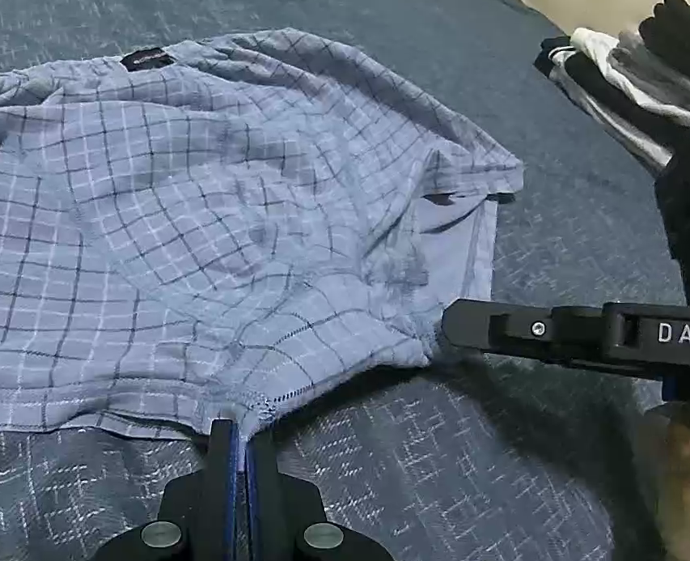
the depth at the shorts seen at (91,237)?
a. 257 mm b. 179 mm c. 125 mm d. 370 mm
b

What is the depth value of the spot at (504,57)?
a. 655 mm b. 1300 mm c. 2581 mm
a

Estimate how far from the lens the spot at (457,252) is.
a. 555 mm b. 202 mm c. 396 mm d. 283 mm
d

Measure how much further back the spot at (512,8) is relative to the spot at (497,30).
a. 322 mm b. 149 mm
b

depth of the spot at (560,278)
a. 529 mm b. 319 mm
b

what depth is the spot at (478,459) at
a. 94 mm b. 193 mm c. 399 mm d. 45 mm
b

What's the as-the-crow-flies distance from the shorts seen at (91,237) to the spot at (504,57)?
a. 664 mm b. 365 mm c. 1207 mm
a

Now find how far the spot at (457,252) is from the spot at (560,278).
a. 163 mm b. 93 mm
b

